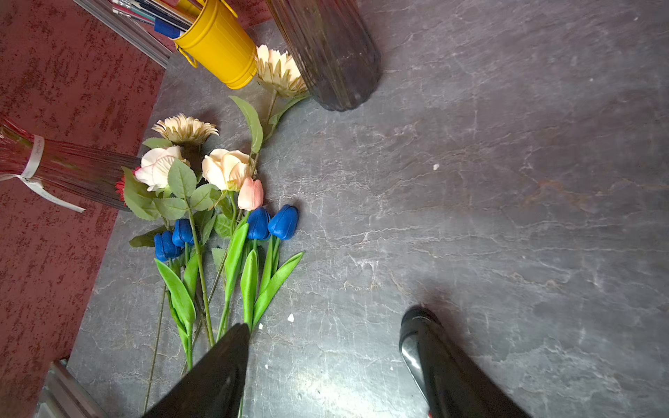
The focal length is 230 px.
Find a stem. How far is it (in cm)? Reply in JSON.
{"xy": [161, 308], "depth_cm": 38.0}
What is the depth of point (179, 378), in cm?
34.8
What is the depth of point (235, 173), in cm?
34.3
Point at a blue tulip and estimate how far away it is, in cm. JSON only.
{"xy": [282, 225], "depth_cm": 29.8}
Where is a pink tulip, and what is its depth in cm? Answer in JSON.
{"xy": [252, 195], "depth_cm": 33.2}
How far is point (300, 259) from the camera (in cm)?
30.5
